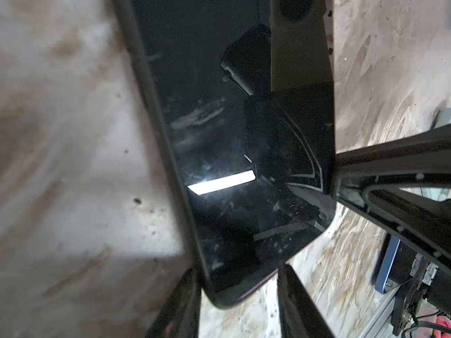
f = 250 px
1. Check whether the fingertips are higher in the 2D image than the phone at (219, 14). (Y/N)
N
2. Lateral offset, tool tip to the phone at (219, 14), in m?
left: 0.005
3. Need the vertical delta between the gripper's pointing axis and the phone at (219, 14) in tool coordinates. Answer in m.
up: 0.085
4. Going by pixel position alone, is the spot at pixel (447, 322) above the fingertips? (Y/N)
N
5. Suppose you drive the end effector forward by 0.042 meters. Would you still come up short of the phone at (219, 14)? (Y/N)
N
